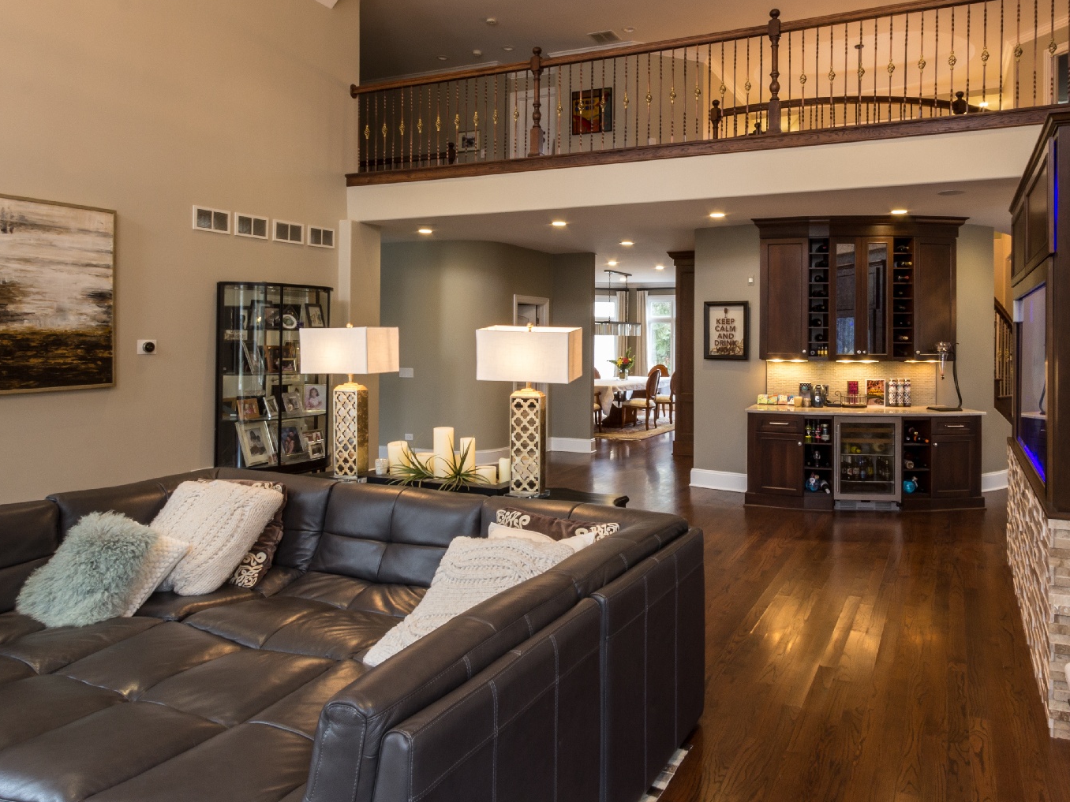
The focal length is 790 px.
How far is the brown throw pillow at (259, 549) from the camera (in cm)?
329.1
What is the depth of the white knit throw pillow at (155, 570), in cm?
298.4
